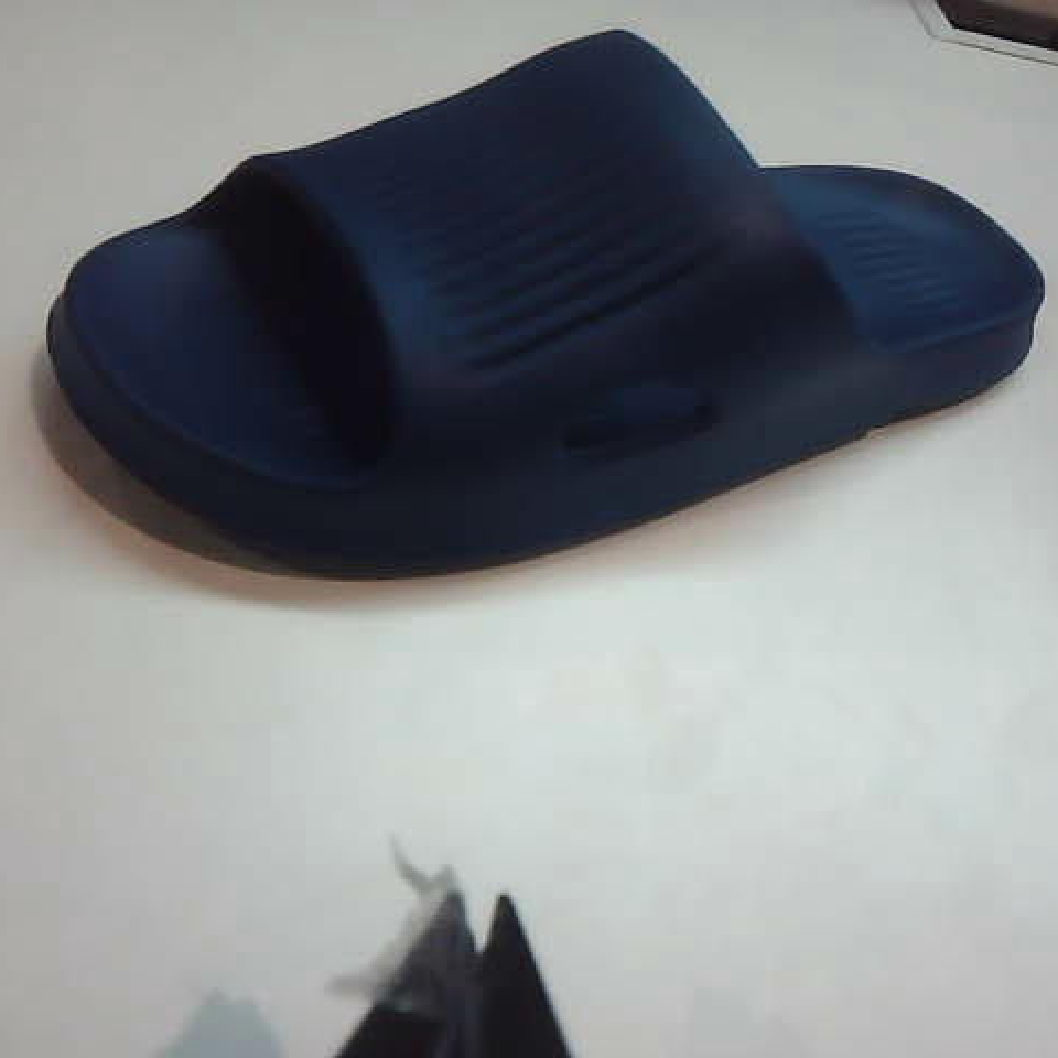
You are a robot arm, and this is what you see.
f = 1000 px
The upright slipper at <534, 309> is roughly 107 millimetres across.
